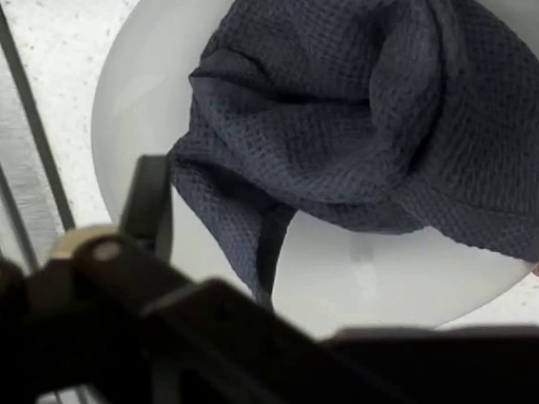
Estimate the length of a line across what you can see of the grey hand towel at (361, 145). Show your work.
True size ≈ 15.2 cm
Edge pixels: (217, 30), (492, 250)
Size in the image = √((492 - 217)² + (250 - 30)²) = 352 px
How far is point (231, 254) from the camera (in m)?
0.331
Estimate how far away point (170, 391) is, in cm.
9.9
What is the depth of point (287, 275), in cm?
37.5
